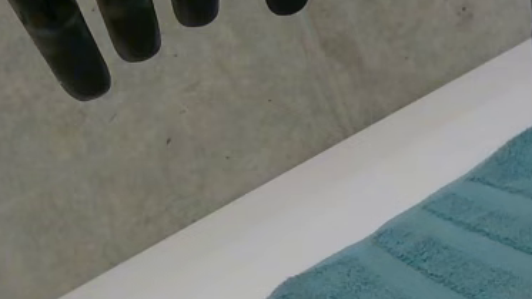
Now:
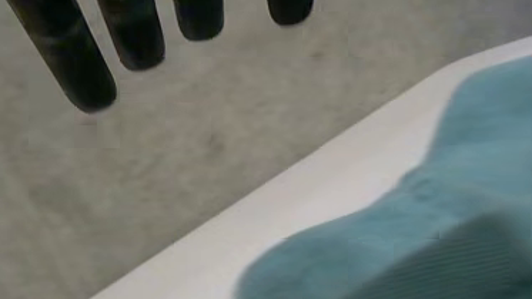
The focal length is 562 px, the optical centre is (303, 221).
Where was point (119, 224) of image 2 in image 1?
[382, 76]
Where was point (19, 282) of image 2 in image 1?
[309, 113]
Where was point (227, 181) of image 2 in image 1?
[472, 48]
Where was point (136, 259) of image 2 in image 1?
[392, 107]
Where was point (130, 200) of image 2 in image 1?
[393, 56]
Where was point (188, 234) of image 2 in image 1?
[435, 90]
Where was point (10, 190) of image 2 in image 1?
[309, 40]
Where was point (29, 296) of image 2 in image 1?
[314, 125]
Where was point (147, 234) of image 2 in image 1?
[403, 87]
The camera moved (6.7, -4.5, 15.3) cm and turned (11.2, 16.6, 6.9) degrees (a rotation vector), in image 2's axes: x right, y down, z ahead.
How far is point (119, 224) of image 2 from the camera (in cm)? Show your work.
Match in image 1: (382, 76)
Lens distortion: small
With the camera's turn undone = (382, 76) rotated by (-11.2, -16.6, -6.9) degrees = (207, 191)
Disparity in x = 207 − 119 = 88 px
Pixels from centre = 207 − 303 = -96 px
Depth = (focal length × move right − pixels from centre × move ahead) ÷ disparity = (562 × 6.7 − (-96) × 15.3) ÷ 88 = (3765.4 − (-1468.8)) ÷ 88 = 5234.2 ÷ 88 = 59.5 cm
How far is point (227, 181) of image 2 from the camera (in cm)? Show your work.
Match in image 1: (472, 48)
Lens distortion: small
With the camera's turn undone = (472, 48) rotated by (-11.2, -16.6, -6.9) degrees = (287, 159)
Disparity in x = 287 − 227 = 60 px
Pixels from centre = 287 − 303 = -16 px
Depth = (focal length × move right − pixels from centre × move ahead) ÷ disparity = (562 × 6.7 − (-16) × 15.3) ÷ 60 = (3765.4 − (-244.8)) ÷ 60 = 4010.2 ÷ 60 = 66.8 cm
